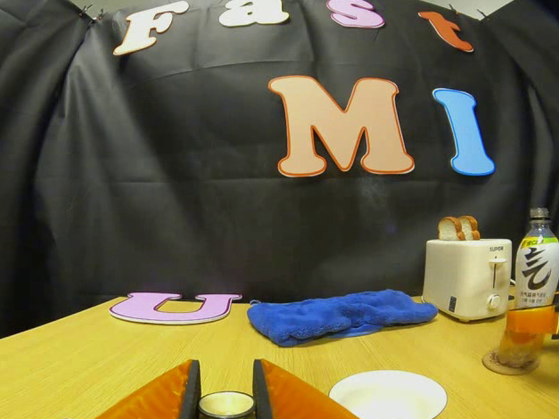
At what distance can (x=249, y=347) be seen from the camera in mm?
362

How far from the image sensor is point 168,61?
2.349 ft

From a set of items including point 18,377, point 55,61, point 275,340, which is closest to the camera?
point 18,377

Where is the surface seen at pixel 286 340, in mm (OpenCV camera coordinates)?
(17, 209, 366)

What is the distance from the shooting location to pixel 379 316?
428 millimetres

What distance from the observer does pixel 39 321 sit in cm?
49.7

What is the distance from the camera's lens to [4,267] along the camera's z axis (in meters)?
0.430

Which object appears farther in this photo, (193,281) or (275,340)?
(193,281)

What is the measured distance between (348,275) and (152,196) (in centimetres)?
53.5

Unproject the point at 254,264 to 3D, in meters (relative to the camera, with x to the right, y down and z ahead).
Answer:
(-0.059, 0.150, 0.674)

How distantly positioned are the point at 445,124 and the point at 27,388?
1.011 m

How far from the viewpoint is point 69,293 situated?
1.857 ft

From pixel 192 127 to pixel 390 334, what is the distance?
2.228ft

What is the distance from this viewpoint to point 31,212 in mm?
542

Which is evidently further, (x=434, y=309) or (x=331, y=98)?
(x=331, y=98)

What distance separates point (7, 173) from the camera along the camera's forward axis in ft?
1.505

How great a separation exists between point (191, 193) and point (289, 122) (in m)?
0.316

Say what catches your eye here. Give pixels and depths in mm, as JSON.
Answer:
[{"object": "tabletop", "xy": [32, 375], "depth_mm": 162}, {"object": "toaster", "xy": [467, 278], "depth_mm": 399}]
